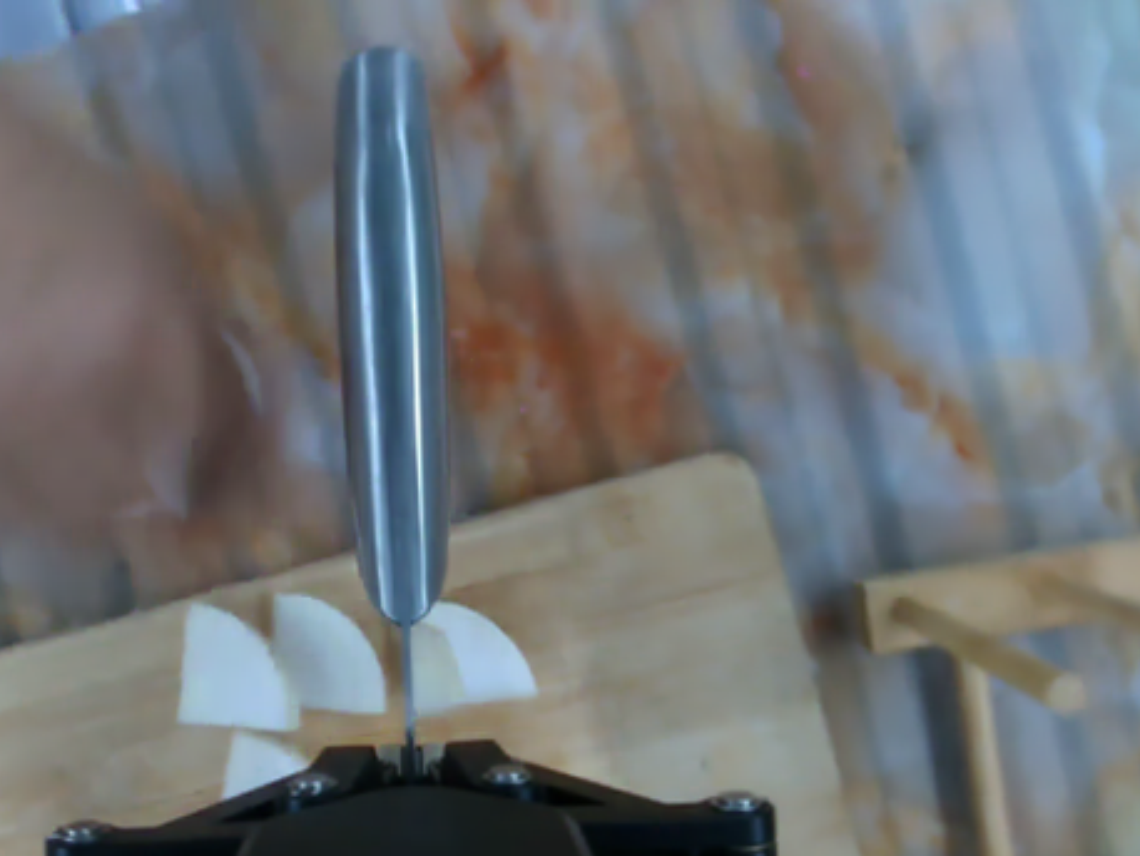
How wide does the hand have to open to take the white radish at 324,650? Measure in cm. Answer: Around 3.0 centimetres
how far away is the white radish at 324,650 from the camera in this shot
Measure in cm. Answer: Around 34.0 centimetres
